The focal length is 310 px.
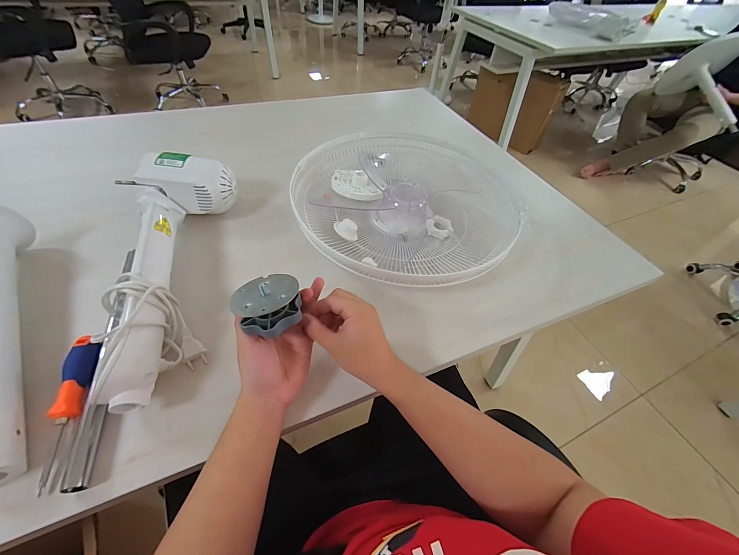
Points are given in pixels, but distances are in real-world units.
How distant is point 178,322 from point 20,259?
324 mm

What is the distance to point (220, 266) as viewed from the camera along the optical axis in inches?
22.47

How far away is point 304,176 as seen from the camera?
0.655 meters

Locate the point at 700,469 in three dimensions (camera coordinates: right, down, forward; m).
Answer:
(1.231, 0.715, 1.167)

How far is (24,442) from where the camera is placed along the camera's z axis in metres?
0.358

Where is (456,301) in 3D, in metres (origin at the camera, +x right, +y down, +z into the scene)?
(0.157, 0.044, 0.563)

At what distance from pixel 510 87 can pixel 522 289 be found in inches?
91.86

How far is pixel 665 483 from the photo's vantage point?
123.9cm

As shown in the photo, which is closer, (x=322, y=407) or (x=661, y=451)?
(x=322, y=407)

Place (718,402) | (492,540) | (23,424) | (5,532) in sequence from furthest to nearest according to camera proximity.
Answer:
(718,402), (23,424), (5,532), (492,540)

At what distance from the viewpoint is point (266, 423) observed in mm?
360

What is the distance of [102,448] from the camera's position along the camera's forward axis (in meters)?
0.369

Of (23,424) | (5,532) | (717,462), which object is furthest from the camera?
(717,462)

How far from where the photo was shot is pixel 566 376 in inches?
53.01

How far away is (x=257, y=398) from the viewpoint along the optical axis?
0.363 m

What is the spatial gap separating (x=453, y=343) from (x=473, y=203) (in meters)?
0.325

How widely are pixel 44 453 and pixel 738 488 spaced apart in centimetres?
191.3

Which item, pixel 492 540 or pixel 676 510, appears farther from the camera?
pixel 676 510

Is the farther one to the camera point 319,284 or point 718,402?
point 718,402

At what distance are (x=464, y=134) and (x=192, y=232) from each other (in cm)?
84.0

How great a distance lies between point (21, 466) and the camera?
0.349 m

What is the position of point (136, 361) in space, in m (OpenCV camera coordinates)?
(-0.272, 0.098, 0.366)

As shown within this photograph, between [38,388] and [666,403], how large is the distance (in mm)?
1911
